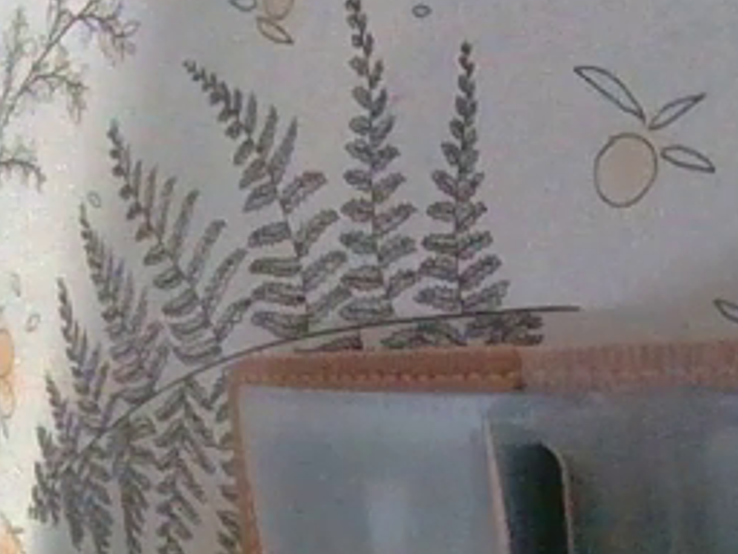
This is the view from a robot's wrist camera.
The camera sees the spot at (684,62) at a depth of 117 mm.
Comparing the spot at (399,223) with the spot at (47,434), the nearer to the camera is the spot at (399,223).
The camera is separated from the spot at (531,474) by 119 mm.
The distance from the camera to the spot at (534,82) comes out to 134 mm.
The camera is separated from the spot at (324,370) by 164 mm.
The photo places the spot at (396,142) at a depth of 153 mm.
